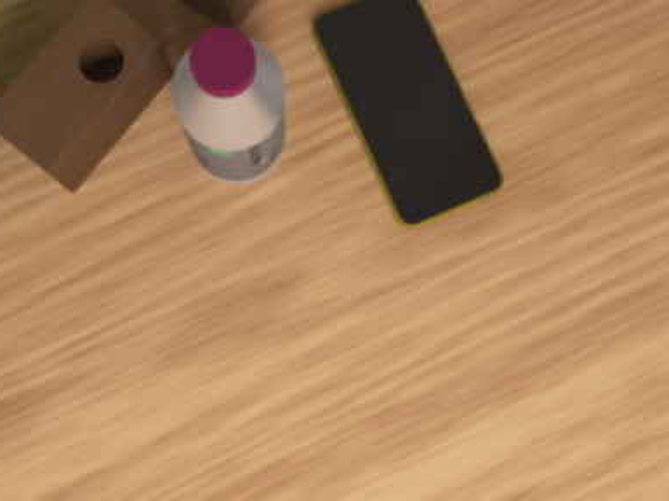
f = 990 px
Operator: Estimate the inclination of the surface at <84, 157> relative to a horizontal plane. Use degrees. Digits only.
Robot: 90
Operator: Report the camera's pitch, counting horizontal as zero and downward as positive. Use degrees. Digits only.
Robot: 83
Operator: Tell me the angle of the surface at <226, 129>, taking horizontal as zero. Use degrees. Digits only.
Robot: 64
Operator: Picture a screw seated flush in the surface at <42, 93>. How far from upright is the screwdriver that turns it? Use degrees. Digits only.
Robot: 0
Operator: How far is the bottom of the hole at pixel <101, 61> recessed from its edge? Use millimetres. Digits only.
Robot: 29
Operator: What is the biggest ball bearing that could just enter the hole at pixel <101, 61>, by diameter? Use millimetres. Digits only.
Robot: 25
